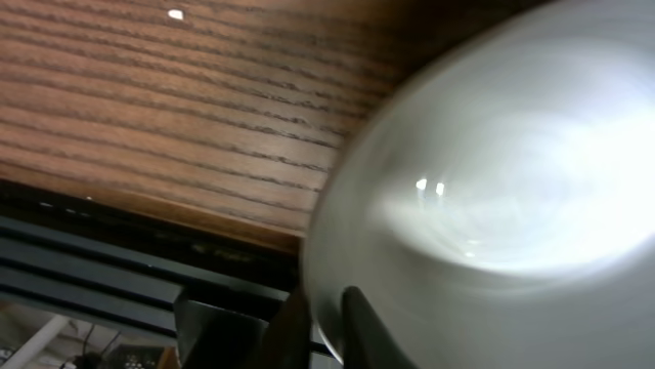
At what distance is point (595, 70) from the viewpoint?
0.089m

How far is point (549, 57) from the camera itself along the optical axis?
0.088 metres

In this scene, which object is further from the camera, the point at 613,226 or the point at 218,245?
the point at 218,245

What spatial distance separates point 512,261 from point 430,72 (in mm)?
77

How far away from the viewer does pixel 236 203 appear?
0.131m

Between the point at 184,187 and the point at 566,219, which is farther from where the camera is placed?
the point at 184,187

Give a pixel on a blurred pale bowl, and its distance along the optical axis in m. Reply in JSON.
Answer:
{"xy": [491, 185], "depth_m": 0.109}

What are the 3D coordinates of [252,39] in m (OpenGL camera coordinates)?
(-0.022, 0.044, -0.101)

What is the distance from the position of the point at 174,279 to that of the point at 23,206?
0.073 m

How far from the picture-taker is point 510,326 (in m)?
0.122

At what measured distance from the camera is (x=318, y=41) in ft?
0.322

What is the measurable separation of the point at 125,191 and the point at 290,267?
0.076 metres

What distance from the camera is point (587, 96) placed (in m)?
0.093

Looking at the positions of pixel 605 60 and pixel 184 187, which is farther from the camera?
pixel 184 187

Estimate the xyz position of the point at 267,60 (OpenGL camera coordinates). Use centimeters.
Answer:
(-1.8, 3.8, -10.4)

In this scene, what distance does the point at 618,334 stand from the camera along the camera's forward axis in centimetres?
11.2

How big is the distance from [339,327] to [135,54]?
4.22 inches

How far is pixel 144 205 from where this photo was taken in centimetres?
13.9
